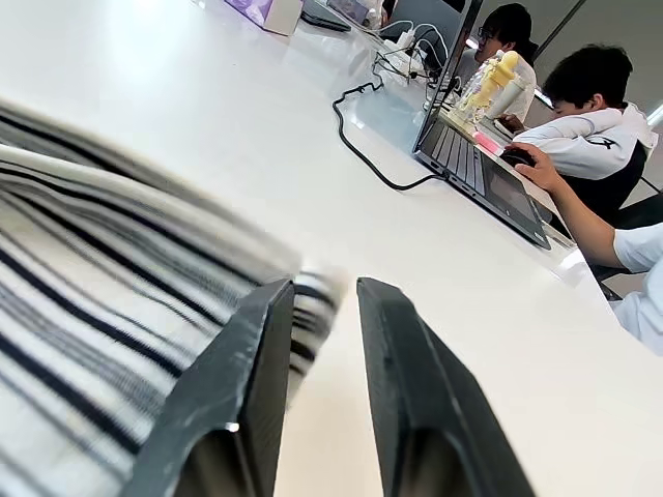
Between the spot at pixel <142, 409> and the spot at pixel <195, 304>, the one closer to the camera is the spot at pixel <142, 409>.
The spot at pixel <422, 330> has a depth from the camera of 68 mm.
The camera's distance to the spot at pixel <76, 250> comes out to 131 mm.
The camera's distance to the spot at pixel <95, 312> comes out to 119 mm.
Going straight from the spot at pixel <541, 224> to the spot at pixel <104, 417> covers 686 mm.
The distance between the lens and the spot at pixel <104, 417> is 99 mm.
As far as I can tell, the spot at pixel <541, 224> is 589 mm from the camera.
